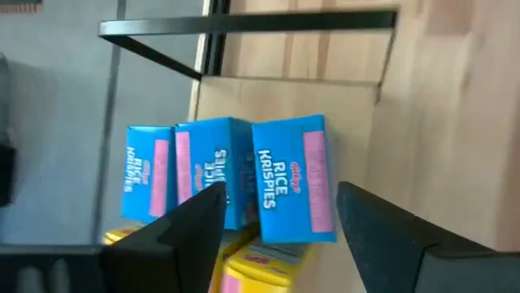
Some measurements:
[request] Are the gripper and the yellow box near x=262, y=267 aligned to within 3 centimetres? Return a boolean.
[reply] False
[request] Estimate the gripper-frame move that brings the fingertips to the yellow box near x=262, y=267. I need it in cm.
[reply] 1.0 centimetres left; 6.3 centimetres down; 2.5 centimetres forward
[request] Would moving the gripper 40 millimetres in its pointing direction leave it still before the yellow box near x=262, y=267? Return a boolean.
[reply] False
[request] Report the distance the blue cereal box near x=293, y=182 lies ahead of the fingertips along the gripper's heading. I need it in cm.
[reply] Approximately 3.2 centimetres
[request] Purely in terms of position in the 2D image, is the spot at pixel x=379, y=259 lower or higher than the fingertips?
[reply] Lower
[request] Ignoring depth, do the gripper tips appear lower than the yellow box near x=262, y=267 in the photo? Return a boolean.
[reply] False
